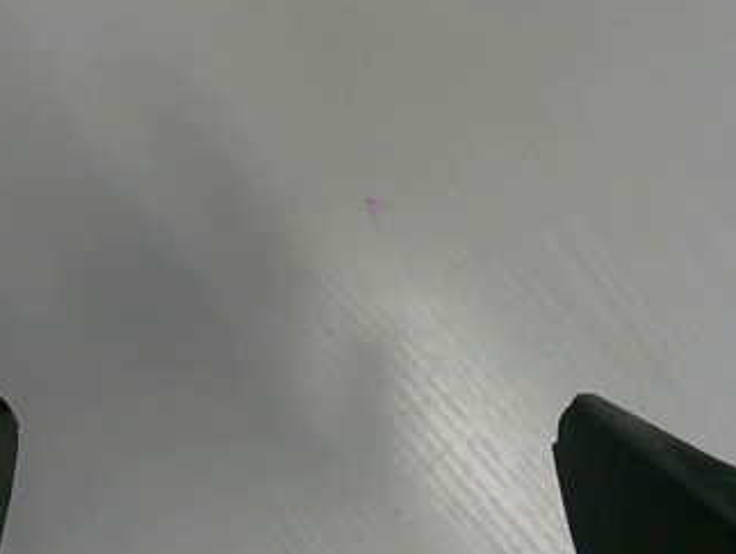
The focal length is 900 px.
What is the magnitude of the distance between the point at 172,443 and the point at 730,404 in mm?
197

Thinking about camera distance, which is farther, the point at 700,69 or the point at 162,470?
the point at 700,69

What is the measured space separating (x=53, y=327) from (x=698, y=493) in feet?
0.822

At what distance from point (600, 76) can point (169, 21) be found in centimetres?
15.5

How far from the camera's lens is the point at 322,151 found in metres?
0.317

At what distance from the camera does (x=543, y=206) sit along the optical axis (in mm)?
323

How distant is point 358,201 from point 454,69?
2.30 inches

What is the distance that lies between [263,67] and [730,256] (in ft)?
0.587

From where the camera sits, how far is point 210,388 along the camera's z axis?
0.309 m

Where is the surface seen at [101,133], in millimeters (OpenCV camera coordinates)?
(-94, -51, 310)

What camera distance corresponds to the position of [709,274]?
1.074 feet

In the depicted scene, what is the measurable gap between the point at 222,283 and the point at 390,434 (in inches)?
3.10

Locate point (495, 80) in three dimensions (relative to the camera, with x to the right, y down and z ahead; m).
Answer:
(0.045, -0.070, 0.324)

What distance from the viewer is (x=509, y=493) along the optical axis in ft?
1.041

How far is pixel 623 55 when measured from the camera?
0.328 metres

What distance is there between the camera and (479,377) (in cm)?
31.8

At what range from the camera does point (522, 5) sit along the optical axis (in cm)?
32.6

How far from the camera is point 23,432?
303 mm

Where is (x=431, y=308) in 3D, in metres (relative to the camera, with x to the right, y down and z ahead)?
(0.022, 0.011, 0.318)

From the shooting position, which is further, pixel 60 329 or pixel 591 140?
pixel 591 140
